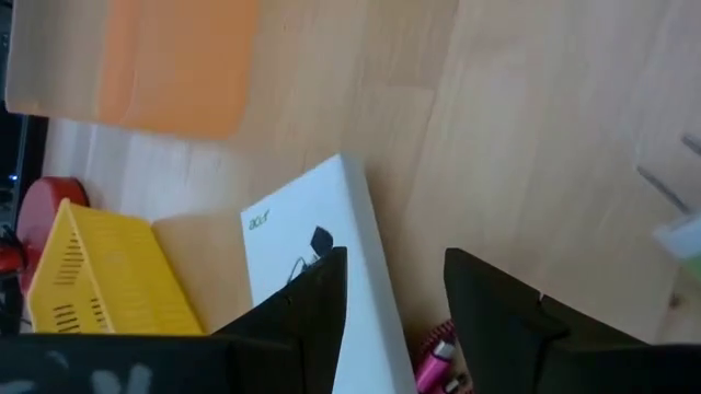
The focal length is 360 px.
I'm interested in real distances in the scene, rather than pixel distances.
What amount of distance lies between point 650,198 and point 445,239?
7.0 centimetres

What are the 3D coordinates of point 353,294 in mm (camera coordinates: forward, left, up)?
(143, 0, -38)

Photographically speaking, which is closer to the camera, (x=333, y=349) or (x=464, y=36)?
(x=333, y=349)

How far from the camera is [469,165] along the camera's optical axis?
0.146m

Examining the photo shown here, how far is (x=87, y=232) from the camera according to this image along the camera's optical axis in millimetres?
234

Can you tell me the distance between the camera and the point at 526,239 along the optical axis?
5.23 inches

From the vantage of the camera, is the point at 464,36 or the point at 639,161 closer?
the point at 639,161

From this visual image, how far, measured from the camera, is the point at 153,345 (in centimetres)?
3.6

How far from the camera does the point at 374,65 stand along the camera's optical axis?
0.174 metres

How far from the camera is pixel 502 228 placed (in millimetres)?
138

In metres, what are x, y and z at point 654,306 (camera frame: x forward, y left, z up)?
(0.111, -0.095, -0.034)

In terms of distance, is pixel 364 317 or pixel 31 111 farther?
pixel 31 111

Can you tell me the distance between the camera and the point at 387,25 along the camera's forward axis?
0.171 metres

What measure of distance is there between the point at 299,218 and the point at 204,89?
0.151 m

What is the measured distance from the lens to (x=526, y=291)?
0.074m

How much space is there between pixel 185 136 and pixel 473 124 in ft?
0.703

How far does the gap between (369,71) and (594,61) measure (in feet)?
0.308

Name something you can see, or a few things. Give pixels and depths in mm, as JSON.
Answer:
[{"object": "white card box", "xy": [359, 287], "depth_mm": 142}]
